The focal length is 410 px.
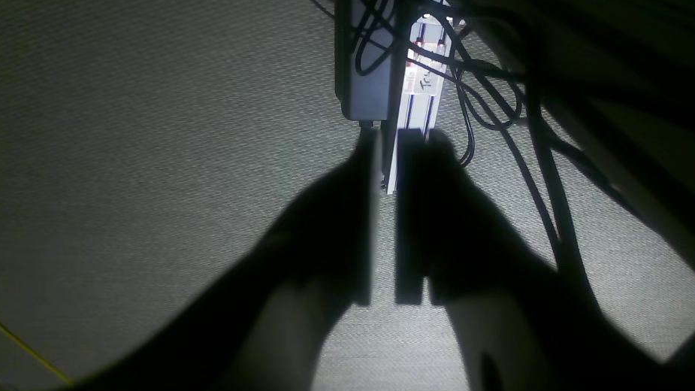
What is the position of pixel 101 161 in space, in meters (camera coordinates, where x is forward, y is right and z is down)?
(0.711, -0.392, -0.056)

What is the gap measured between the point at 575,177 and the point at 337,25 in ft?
1.712

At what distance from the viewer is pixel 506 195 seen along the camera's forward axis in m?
0.752

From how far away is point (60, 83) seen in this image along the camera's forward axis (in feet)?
2.072

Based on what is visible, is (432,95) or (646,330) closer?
(432,95)

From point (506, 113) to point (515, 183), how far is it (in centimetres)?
15.2

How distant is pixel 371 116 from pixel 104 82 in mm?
386

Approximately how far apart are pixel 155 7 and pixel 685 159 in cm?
62.0

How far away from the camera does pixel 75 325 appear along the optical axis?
970 mm

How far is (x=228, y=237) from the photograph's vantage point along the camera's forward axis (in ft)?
2.666

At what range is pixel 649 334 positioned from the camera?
105.3 cm

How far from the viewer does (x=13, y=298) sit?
3.005 ft

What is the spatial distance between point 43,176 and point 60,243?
15.3 centimetres

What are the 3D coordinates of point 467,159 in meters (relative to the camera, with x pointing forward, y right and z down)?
(0.704, 0.215, -0.063)

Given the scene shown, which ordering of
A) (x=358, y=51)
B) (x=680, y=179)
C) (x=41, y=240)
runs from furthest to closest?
1. (x=41, y=240)
2. (x=358, y=51)
3. (x=680, y=179)

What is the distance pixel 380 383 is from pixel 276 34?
97.2 cm

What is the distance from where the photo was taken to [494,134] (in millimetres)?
672

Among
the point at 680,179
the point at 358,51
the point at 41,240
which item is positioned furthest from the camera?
the point at 41,240

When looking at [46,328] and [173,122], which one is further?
[46,328]

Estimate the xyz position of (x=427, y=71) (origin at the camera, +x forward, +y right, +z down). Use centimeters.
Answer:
(55.3, 11.3, -17.3)

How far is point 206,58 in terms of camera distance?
1.979 ft

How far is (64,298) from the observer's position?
36.02 inches

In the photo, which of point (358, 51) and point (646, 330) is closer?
point (358, 51)
